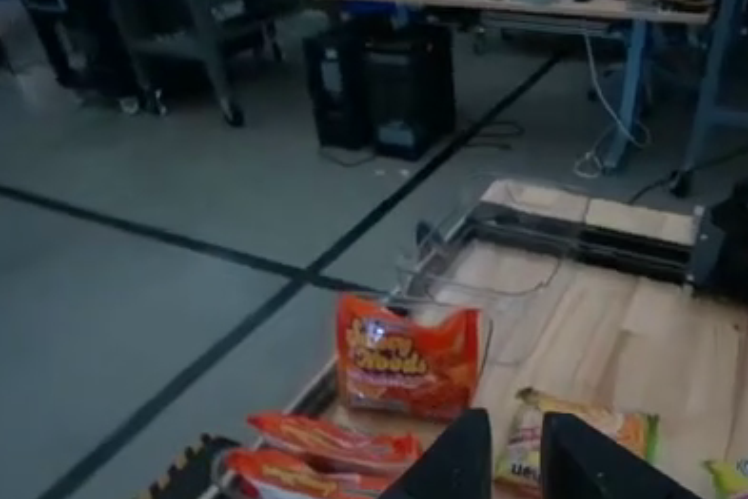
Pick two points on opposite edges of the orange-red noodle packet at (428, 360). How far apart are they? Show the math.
Real size ≈ 14.0 cm
Endpoints: (337, 351), (478, 366)
Apparent size = sqrt((478 - 337)^2 + (366 - 351)^2) = 142 px
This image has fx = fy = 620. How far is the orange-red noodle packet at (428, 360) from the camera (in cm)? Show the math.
Depth = focal length * real size / apparent size = 620 * 14.0 / 142 = 61.1 cm
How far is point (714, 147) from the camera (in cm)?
310.1
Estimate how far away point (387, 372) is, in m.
0.589
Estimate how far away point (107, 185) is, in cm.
293.1
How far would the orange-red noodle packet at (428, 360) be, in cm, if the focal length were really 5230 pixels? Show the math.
Depth = focal length * real size / apparent size = 5230 * 14.0 / 142 = 515.6 cm
